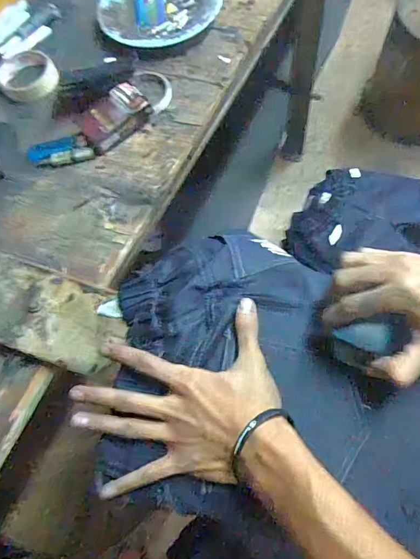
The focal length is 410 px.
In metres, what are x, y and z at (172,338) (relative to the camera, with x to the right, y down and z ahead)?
(-0.036, 0.057, 0.402)

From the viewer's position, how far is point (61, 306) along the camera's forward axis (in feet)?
1.473

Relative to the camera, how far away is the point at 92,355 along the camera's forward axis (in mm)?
425

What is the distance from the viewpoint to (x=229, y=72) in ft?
2.000

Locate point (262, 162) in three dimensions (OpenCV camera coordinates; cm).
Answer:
(22.7, -50.3, 176.2)

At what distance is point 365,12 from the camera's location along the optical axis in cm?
173.5

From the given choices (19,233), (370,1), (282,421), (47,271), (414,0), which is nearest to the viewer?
(282,421)

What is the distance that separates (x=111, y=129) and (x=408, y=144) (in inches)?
63.49

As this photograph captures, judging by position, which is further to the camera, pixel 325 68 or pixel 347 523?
pixel 325 68

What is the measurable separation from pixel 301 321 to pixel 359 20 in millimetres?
1863

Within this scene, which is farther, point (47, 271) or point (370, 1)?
point (370, 1)

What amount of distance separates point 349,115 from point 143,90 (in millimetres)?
1643

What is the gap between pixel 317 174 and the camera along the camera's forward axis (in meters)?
1.706

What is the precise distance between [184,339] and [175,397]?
2.36 inches

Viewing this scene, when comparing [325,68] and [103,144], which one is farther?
[325,68]

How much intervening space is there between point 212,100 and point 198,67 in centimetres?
6.9

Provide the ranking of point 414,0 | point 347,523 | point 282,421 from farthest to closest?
point 414,0
point 282,421
point 347,523

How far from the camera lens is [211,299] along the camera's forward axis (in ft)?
1.347

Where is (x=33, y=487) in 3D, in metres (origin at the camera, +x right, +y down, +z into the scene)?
(-0.238, 0.282, 0.571)

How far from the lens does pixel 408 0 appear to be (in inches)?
48.20

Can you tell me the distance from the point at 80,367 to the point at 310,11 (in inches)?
69.78

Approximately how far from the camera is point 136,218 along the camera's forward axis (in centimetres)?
51.9

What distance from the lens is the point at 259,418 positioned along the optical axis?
32.9 cm
